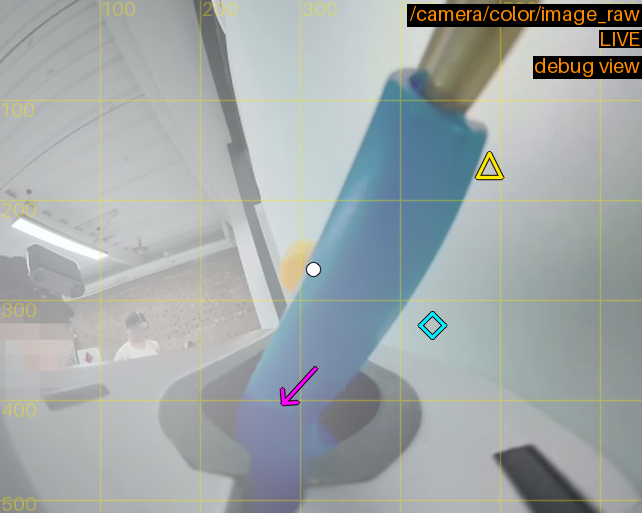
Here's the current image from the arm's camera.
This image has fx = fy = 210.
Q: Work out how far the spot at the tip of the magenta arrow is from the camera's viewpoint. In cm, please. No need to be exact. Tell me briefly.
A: Around 6 cm.
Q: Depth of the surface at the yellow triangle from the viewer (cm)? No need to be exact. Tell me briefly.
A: Depth: 6 cm.
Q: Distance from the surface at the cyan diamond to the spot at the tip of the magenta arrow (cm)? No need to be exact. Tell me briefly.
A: 11 cm
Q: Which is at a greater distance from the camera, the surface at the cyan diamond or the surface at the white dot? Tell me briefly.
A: The surface at the cyan diamond, it's more distant.
